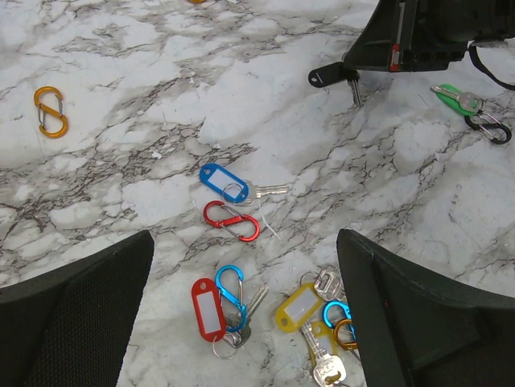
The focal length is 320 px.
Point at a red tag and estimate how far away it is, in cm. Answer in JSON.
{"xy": [210, 318], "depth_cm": 24.7}
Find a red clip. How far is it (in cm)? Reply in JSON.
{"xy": [238, 218], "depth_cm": 27.2}
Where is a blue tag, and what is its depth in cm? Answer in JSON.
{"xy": [215, 176], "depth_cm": 28.4}
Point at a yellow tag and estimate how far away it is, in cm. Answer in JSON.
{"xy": [294, 312], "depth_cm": 25.1}
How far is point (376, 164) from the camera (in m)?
0.311
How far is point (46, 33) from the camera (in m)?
0.310
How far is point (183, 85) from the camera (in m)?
0.311
